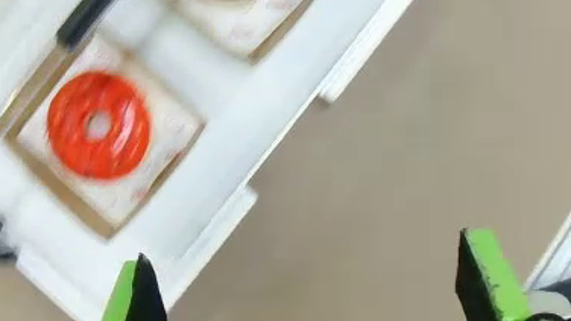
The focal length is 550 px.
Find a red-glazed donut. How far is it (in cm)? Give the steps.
Position in the image: (96, 92)
Edge pixels: (98, 72), (98, 178)
Apparent span = 178 - 72 = 106 px
Physical span ≈ 8.9 cm
Depth = focal length · physical span / apparent span = 550 · 8.9 / 106 = 46.2 cm
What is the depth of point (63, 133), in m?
0.440
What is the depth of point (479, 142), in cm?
47.6
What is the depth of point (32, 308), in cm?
45.5
